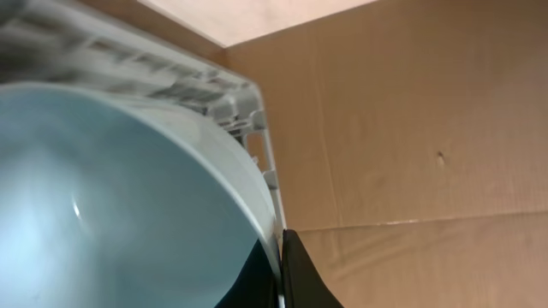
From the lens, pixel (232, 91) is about 0.404 metres away.
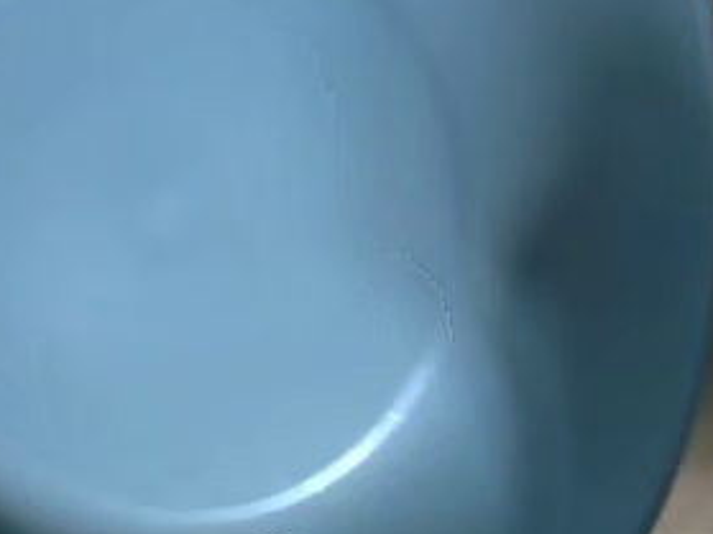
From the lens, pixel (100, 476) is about 0.177 metres away.
